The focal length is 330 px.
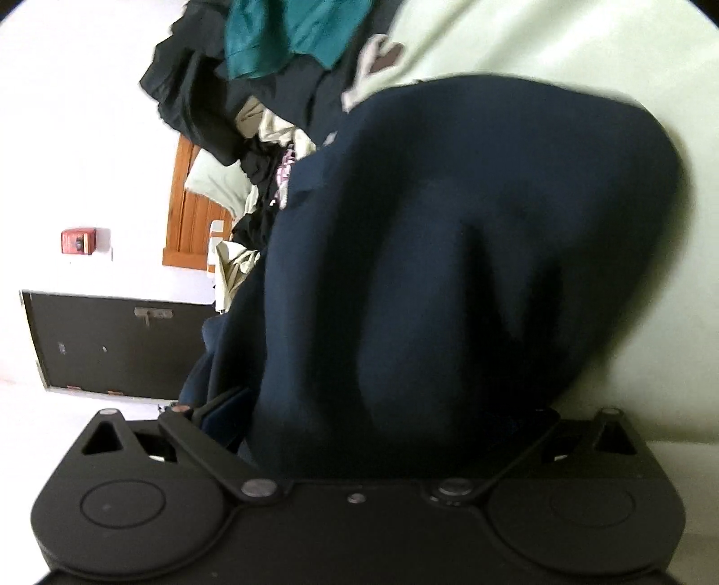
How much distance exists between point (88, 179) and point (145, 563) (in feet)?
6.476

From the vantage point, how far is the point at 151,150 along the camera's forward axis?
4.261 feet

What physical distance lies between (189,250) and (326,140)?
149.1 cm

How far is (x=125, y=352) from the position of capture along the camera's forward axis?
1.820 meters

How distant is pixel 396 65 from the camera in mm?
232

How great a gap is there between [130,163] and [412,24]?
1.691m

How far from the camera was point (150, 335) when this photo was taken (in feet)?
5.990

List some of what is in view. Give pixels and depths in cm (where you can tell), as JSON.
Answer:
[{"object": "dark door", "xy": [117, 346], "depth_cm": 178.3}, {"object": "teal garment", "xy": [279, 35], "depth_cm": 33.2}, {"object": "navy garment", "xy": [449, 269]}]

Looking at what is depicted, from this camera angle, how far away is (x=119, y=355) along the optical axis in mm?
1814

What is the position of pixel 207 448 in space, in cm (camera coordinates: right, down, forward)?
(-3.5, 3.2, 6.7)

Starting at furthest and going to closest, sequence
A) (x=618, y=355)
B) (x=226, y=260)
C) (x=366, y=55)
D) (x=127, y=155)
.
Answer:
(x=127, y=155), (x=226, y=260), (x=366, y=55), (x=618, y=355)

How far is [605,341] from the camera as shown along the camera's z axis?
8.4 centimetres

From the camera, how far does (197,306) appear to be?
1.839 metres

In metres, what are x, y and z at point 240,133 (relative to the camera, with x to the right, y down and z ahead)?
(-0.253, -0.372, 0.603)

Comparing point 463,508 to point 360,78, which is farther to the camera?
point 360,78

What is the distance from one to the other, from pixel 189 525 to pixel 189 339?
2171mm

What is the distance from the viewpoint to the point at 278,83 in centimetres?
41.1

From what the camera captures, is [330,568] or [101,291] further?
[101,291]
